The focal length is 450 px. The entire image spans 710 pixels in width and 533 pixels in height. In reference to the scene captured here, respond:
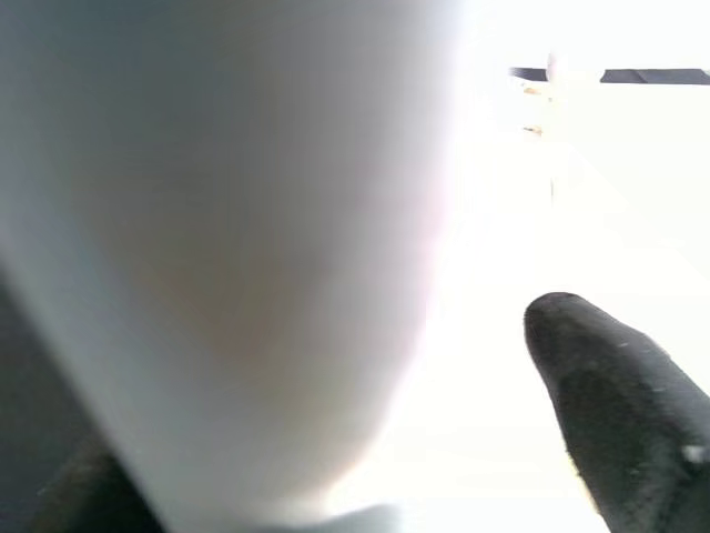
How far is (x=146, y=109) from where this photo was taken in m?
0.077

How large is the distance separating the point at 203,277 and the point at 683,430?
0.068m

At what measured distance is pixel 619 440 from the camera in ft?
0.208

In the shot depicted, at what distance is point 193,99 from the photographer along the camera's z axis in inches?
2.85

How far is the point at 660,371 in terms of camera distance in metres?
0.065

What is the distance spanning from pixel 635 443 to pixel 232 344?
0.056 metres

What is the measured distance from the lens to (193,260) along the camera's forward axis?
7.0 centimetres

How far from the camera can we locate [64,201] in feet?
0.345

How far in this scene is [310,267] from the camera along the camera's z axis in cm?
7.4

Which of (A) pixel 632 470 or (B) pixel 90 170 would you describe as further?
(B) pixel 90 170

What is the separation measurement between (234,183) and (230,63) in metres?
0.019

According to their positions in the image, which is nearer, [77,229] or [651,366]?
[651,366]

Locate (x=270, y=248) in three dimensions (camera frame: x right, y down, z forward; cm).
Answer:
(-1.3, -0.2, 7.1)

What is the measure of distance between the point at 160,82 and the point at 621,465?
0.091m

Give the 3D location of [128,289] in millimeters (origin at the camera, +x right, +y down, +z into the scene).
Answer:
(-41, 5, 81)

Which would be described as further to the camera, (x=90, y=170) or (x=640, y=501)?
(x=90, y=170)

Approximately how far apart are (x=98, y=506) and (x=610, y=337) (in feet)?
0.264

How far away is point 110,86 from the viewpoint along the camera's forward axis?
0.260 feet

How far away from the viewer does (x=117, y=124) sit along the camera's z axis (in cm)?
8.1

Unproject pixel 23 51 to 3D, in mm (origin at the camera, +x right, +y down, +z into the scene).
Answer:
(-65, -41, 88)

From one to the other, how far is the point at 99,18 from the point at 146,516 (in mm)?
78
